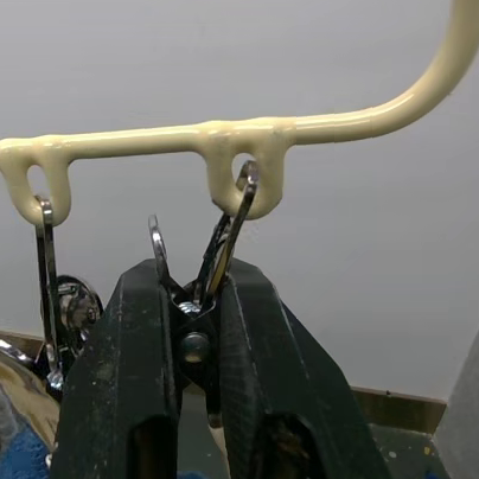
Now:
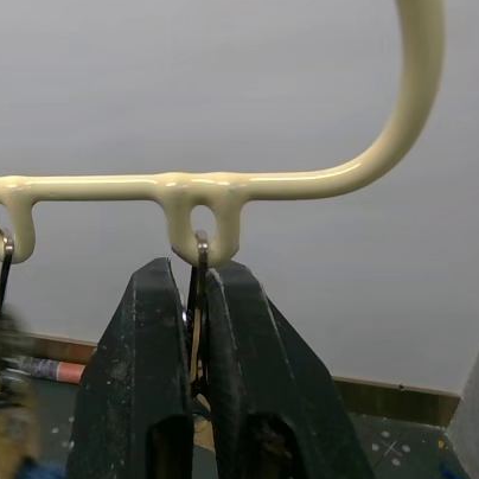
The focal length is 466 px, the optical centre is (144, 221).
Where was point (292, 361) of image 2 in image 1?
on the gripper
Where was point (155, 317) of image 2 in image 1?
on the gripper
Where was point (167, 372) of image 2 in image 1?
on the gripper
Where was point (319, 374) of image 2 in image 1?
on the gripper
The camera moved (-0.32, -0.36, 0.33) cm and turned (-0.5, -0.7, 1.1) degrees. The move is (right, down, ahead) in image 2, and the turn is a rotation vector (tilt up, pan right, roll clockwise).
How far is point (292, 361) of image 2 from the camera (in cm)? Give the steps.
In image 1: it moves with the camera, so can't triangulate
Depth by eye: about 6.8 cm
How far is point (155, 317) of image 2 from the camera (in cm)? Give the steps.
In image 1: it moves with the camera, so can't triangulate
Depth by eye: about 7.5 cm
